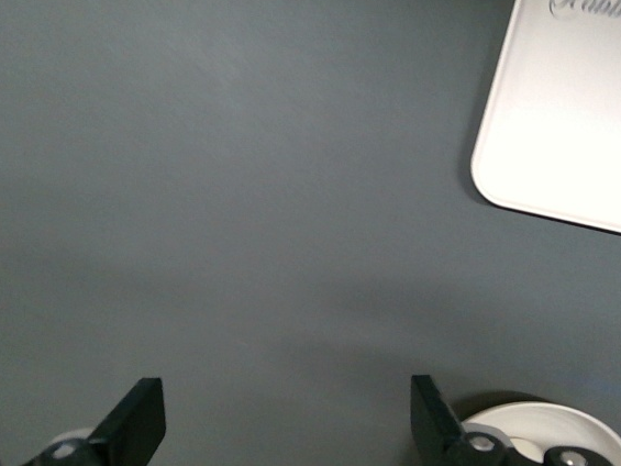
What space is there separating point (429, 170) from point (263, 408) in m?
0.274

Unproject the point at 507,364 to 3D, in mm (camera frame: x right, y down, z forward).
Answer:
(183, 122, 390)

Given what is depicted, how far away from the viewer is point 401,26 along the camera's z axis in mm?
354

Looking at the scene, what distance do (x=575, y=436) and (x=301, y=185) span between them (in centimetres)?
34.3

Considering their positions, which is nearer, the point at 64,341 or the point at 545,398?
the point at 545,398

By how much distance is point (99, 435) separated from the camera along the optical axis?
0.378 feet

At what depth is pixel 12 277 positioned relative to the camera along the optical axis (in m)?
0.411

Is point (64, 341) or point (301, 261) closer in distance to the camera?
point (301, 261)

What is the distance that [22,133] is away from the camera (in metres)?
0.390

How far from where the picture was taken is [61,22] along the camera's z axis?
37.3cm

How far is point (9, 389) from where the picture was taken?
0.430m

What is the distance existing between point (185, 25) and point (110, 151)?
12.8 centimetres

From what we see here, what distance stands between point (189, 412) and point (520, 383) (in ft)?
1.053

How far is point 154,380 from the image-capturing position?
0.148 metres

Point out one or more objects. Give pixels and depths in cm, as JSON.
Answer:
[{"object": "tray", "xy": [587, 119], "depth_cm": 35.0}]

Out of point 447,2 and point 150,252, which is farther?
point 150,252

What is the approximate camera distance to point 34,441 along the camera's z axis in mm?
437

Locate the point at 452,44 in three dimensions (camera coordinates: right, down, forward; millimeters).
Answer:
(117, -156, 353)
